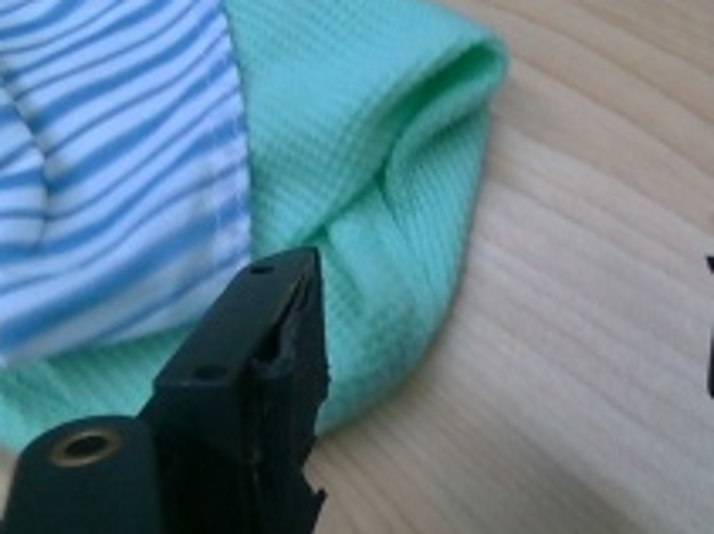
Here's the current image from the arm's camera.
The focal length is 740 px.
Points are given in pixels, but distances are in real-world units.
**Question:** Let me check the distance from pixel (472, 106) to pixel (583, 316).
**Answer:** 4.9 centimetres

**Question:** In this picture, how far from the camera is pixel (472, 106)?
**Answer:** 15.2 centimetres

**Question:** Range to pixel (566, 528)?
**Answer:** 12.6 centimetres

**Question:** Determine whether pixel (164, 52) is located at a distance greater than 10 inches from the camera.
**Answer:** no

